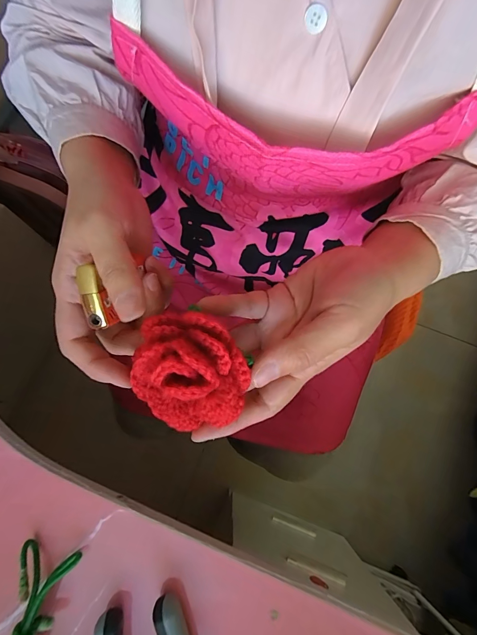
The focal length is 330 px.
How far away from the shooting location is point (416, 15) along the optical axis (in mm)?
147

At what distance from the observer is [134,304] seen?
0.173 m

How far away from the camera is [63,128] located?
0.240 m

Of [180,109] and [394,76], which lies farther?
[180,109]

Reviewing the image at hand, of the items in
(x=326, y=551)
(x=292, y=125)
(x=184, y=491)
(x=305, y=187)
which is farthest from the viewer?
(x=184, y=491)

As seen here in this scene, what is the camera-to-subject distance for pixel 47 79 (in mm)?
250

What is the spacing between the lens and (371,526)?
910 mm

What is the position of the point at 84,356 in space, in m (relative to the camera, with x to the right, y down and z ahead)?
(-0.088, 0.023, 0.188)

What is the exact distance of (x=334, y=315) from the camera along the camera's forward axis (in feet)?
0.584

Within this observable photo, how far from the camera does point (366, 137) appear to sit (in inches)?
7.48

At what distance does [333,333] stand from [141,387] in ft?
0.361

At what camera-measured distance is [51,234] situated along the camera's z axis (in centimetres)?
82.9

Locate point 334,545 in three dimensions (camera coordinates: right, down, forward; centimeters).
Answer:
(20.5, 48.7, 70.4)

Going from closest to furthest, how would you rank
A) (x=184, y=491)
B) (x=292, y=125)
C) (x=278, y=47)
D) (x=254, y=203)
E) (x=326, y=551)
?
(x=278, y=47)
(x=292, y=125)
(x=254, y=203)
(x=326, y=551)
(x=184, y=491)

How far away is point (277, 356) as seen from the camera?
17.0cm

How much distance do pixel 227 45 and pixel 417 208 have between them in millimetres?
178

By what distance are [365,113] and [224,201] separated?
16.8 centimetres

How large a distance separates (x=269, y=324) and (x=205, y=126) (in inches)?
5.15

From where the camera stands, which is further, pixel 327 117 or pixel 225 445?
pixel 225 445

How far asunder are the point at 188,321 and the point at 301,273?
95 millimetres

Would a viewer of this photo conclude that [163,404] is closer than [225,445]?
Yes

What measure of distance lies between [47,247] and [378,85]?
106.5 cm

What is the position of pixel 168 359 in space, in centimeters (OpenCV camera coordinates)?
(-3.4, 2.1, 16.1)
